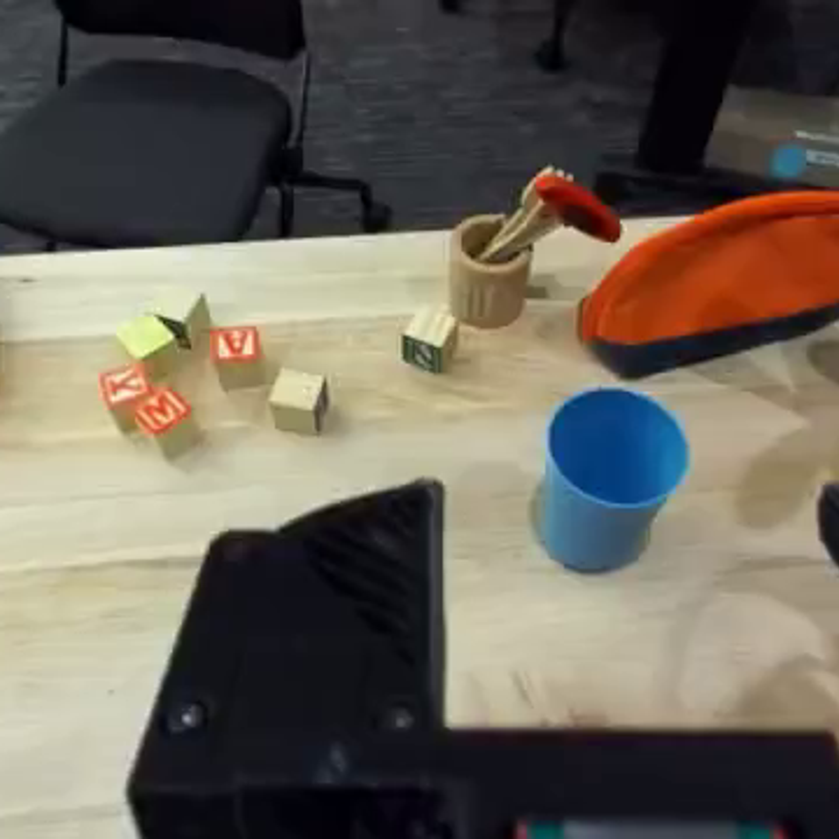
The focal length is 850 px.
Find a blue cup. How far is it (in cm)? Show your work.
Position in the image: (611, 476)
Edges: (598, 573), (626, 388)
Apparent size = √((626 − 598)² + (573 − 388)²) = 187 px
Real size ≈ 11.4 cm
Depth = focal length × real size / apparent size = 850 × 11.4 / 187 = 51.8 cm
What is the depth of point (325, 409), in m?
0.579
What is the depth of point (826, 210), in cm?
57.9
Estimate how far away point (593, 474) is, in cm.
52.2
